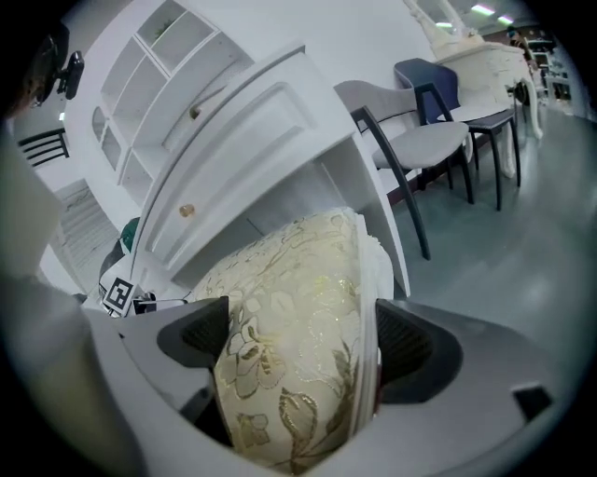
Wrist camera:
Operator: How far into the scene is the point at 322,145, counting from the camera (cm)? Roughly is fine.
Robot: 19 centimetres
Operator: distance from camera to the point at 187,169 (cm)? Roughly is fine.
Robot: 19 centimetres
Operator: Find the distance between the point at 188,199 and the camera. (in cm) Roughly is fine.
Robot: 22 centimetres
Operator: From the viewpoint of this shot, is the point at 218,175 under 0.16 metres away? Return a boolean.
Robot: false
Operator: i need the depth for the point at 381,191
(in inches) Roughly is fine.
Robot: 9 inches
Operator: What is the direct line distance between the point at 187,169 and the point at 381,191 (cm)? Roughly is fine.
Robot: 35 centimetres
